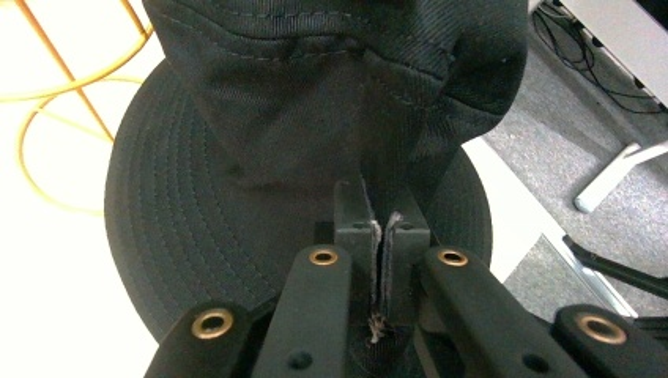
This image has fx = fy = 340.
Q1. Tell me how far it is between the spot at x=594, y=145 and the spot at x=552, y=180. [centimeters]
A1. 34.8 cm

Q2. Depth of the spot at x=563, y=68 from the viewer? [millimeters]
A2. 1627 mm

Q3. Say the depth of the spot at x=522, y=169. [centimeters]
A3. 132.6 cm

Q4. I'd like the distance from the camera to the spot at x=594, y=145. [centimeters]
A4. 148.6 cm

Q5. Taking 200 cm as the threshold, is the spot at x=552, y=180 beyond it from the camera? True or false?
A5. false

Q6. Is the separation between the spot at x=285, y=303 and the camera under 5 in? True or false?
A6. true

